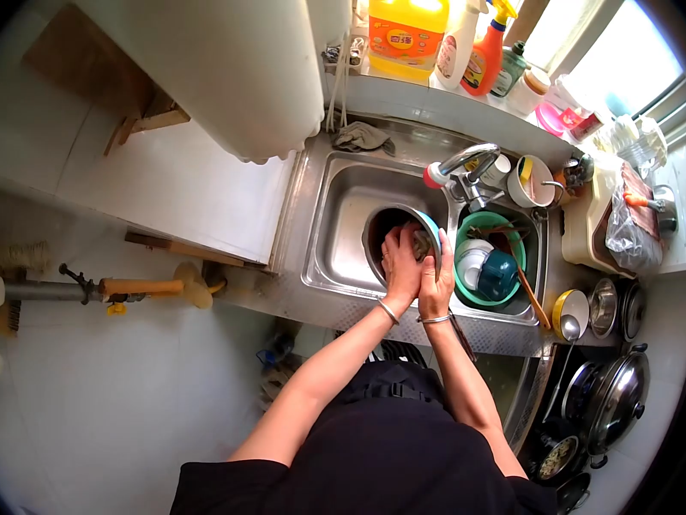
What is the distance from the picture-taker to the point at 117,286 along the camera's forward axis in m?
0.242

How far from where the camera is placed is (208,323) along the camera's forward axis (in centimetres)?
63.5

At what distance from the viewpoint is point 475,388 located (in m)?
0.340

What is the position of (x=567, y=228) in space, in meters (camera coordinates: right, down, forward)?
(0.689, -0.093, 0.581)

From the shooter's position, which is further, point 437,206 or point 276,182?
point 437,206

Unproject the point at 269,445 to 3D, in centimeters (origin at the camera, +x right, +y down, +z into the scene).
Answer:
(-7.7, 20.3, 22.4)

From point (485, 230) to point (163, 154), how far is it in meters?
0.868

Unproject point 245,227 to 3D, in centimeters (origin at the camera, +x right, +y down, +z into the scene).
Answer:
(-18.8, -5.9, 48.5)

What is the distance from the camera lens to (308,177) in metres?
0.678

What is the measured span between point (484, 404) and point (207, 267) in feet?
2.208

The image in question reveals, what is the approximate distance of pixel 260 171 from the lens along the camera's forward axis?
499mm

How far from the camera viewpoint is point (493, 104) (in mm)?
471

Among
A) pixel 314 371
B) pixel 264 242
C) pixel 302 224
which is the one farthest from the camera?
pixel 302 224

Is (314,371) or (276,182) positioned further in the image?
(276,182)

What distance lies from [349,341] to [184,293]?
0.927 feet

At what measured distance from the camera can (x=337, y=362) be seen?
355 mm

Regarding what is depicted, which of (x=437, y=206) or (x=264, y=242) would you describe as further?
(x=437, y=206)

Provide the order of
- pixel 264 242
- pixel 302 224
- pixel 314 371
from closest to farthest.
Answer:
pixel 314 371 → pixel 264 242 → pixel 302 224

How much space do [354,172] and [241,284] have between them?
455mm

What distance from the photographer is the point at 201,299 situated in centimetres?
41.6

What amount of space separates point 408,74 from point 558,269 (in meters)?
0.680

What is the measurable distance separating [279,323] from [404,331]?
0.880 meters

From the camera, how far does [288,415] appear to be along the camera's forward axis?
0.952 feet
